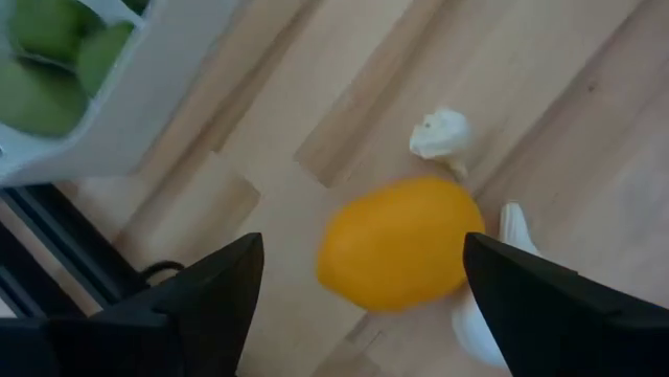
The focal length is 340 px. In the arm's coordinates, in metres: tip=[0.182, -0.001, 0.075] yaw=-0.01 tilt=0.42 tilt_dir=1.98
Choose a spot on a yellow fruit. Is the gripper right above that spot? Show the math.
Yellow fruit: at (391, 266)
Spot straight below the gripper: (376, 238)
Error right in the image ~ 0.006 m
Error up in the image ~ -0.013 m
Image right, in the arm's axes = (cos(yaw), sin(yaw)) = (cos(-0.01), sin(-0.01)) = (1.000, -0.010)
Image up, in the arm's axes = (-sin(yaw), cos(yaw)) = (0.010, 1.000)
Move = error right * image right + error up * image up = 0.006 * (1.000, -0.010) + (-0.013) * (0.010, 1.000) = (0.006, -0.013) m
Target = tip + move = (0.182, -0.001) + (0.006, -0.013) = (0.188, -0.014) m
Length of the move = sqrt(0.006**2 + (-0.013)**2) = 0.014 m
Lined up (within 0.02 m)? 0.014 < 0.02, so yes
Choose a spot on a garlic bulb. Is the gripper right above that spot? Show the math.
Garlic bulb: at (440, 141)
Spot straight below the gripper: (376, 238)
Error right in the image ~ 0.030 m
Error up in the image ~ 0.043 m
Image right, in the arm's axes = (cos(yaw), sin(yaw)) = (cos(-0.01), sin(-0.01)) = (1.000, -0.010)
Image up, in the arm's axes = (-sin(yaw), cos(yaw)) = (0.010, 1.000)
Move = error right * image right + error up * image up = 0.030 * (1.000, -0.010) + 0.043 * (0.010, 1.000) = (0.030, 0.043) m
Target = tip + move = (0.182, -0.001) + (0.030, 0.043) = (0.212, 0.042) m
Length of the move = sqrt(0.030**2 + 0.043**2) = 0.052 m
Lined up (within 0.02 m)? 0.052 >= 0.02, so no
